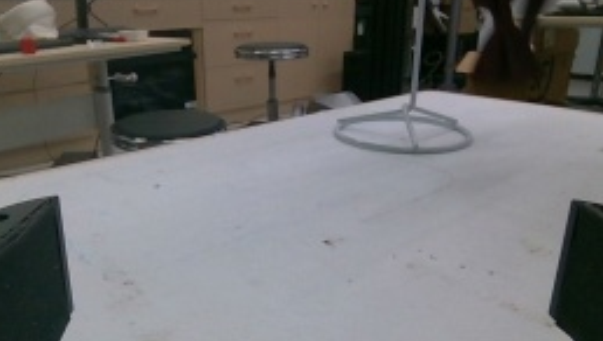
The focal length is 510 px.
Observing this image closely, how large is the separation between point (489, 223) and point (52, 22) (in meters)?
1.825

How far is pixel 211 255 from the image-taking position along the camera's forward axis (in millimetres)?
283

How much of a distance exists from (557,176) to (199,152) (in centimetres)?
30.3

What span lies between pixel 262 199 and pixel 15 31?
169.1 centimetres

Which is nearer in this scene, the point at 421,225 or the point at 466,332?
the point at 466,332

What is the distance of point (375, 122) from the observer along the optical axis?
1.923 ft

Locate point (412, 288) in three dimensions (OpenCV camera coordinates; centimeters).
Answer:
(5.5, 5.9, 25.7)

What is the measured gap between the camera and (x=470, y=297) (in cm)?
24.9

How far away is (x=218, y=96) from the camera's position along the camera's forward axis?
303.4cm

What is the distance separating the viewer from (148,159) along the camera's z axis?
448 mm

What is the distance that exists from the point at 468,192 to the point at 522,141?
171 mm

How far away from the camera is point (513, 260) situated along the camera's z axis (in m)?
0.287

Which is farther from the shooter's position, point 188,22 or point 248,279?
point 188,22

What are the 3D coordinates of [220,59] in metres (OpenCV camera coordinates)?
(-0.479, -0.651, 2.984)

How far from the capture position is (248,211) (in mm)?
344

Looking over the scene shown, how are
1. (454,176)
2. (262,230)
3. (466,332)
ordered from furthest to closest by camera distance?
(454,176), (262,230), (466,332)

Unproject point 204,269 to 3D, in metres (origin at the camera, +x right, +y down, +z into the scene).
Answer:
(-0.052, 0.053, 0.268)

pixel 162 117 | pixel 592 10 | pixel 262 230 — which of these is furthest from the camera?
pixel 592 10

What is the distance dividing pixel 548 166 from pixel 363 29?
10.778 feet

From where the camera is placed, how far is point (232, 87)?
121.24 inches

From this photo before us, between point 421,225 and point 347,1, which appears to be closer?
point 421,225

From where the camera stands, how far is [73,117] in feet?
6.541

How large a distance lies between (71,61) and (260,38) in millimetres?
1778
